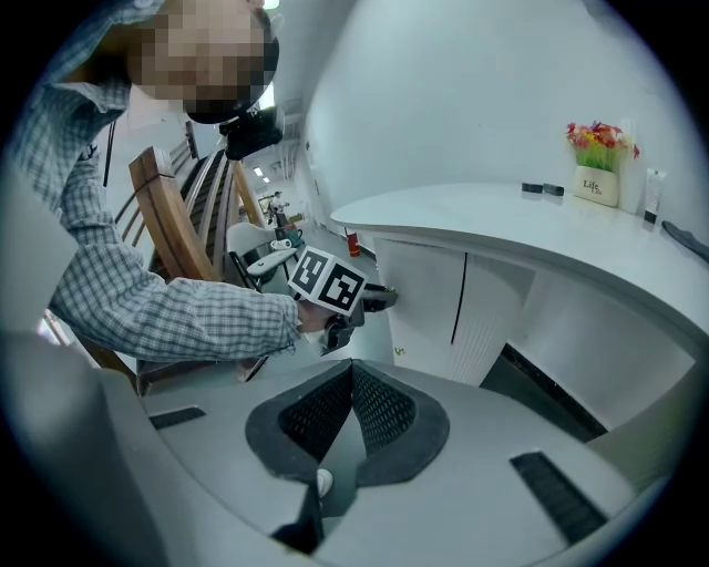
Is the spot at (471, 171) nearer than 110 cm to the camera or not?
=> Yes.
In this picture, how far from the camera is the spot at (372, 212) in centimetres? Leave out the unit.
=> 27.2
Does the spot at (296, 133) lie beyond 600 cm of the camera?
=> No.
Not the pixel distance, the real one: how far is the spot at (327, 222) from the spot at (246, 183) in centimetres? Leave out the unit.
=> 181.8
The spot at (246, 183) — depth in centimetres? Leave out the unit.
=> 211.0
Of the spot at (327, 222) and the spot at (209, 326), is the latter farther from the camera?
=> No.
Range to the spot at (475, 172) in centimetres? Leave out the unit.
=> 49.7
